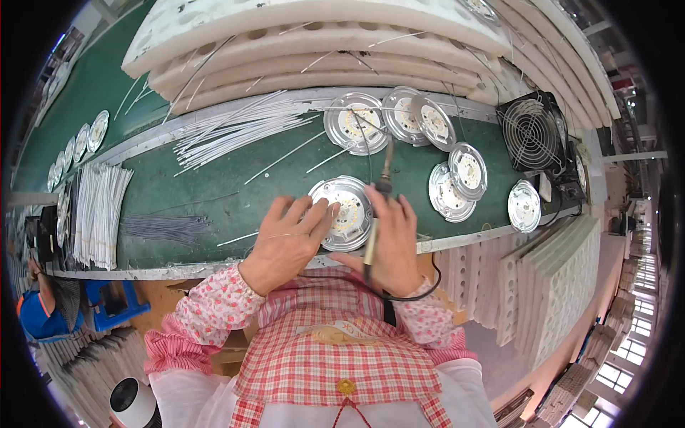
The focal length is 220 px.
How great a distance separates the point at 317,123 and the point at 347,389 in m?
0.35

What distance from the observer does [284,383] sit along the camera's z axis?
6.54 inches

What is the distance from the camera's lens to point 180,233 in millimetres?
278

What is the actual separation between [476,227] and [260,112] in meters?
0.42

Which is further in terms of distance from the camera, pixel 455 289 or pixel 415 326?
pixel 455 289

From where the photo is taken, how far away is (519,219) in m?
0.35

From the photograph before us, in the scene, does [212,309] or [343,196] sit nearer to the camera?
[212,309]

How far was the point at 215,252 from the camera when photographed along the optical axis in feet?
0.95

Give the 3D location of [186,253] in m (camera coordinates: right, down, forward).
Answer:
(-0.247, 0.048, 0.283)

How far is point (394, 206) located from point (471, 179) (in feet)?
0.60

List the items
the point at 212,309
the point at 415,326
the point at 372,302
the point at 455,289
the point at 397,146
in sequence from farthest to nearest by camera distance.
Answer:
1. the point at 455,289
2. the point at 372,302
3. the point at 397,146
4. the point at 415,326
5. the point at 212,309

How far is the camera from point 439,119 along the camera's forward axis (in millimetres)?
318

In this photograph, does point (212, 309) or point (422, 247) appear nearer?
point (212, 309)

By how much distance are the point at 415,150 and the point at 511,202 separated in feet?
0.81

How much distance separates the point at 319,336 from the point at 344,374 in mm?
58

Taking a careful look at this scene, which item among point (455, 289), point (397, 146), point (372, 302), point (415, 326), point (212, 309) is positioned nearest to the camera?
point (212, 309)

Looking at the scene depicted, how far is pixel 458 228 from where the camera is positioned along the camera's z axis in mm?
347

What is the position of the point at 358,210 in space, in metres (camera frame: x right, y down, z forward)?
(0.024, -0.019, 0.316)

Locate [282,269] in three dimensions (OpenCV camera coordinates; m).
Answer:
(-0.069, 0.054, 0.246)

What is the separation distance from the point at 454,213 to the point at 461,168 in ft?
0.26

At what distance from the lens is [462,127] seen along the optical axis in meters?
0.34

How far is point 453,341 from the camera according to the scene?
0.964 ft

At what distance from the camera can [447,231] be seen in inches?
13.48
